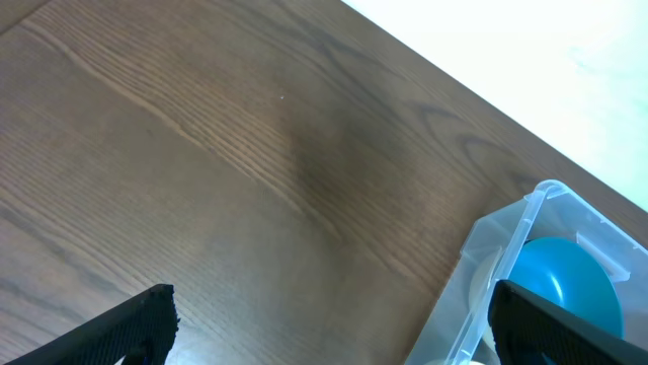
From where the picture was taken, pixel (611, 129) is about 50.1 centimeters away.
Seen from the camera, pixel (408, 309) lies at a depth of 44.1 centimeters.
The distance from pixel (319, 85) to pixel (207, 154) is 19.8 centimeters.
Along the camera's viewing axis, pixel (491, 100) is 57.2 centimeters out.
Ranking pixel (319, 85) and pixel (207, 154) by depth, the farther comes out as pixel (319, 85).
